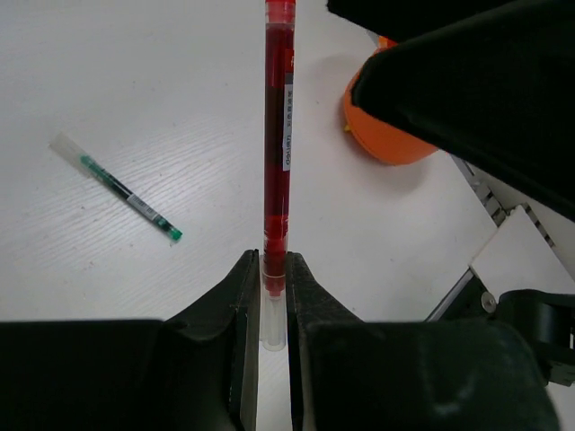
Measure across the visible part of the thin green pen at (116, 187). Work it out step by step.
Real span ≈ 14.1 cm
Endpoints: (55, 139), (179, 238)
Span in pixels = √((179 − 55)² + (238 − 139)²) = 159 px
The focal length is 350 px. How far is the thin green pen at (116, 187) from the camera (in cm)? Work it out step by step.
Distance = focal length × real span / span in pixels = 350 × 14.1 / 159 = 31.0 cm
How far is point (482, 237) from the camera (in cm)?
53.5
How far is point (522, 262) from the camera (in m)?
0.55
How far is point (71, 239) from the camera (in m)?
0.30
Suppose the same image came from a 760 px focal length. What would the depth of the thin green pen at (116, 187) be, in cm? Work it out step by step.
Distance = focal length × real span / span in pixels = 760 × 14.1 / 159 = 67.4 cm
